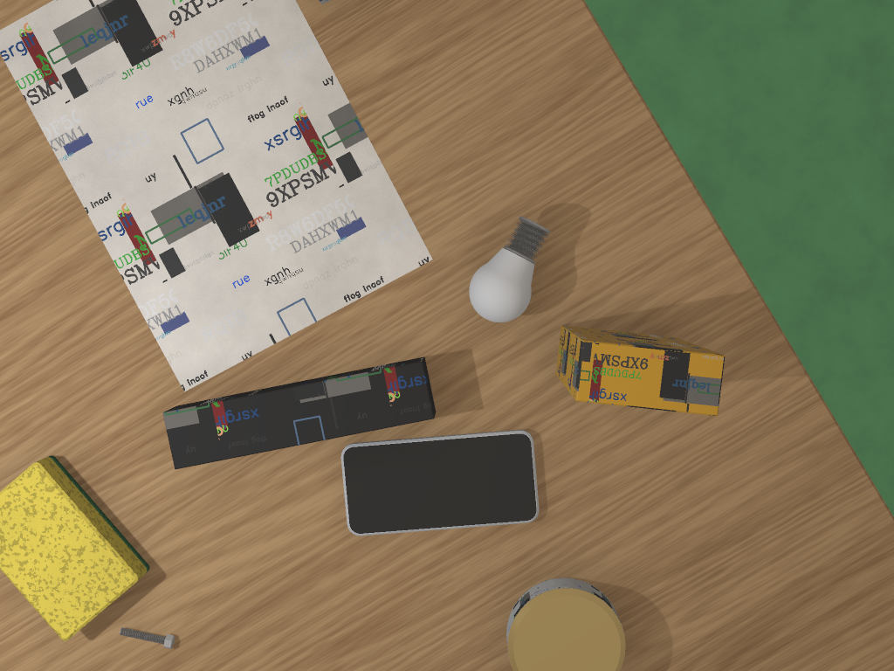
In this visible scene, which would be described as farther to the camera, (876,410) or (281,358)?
(876,410)

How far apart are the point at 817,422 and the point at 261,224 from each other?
43.5cm

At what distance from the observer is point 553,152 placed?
79.9 centimetres

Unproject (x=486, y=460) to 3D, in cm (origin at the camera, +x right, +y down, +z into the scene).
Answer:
(2.9, 9.2, 80.6)

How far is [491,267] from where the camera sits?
2.529 feet

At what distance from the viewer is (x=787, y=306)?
144.0 centimetres

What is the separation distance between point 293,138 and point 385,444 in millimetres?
234

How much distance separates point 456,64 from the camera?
0.797 metres

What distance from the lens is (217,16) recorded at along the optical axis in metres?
0.799

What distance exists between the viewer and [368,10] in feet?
2.612

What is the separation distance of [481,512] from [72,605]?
0.305m

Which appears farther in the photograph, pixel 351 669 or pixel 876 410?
pixel 876 410

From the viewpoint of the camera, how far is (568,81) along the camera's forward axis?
796 millimetres

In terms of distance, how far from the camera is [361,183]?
80.4cm

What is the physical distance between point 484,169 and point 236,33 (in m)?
0.207

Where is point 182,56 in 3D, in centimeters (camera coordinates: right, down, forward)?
(-19.3, -20.4, 80.1)
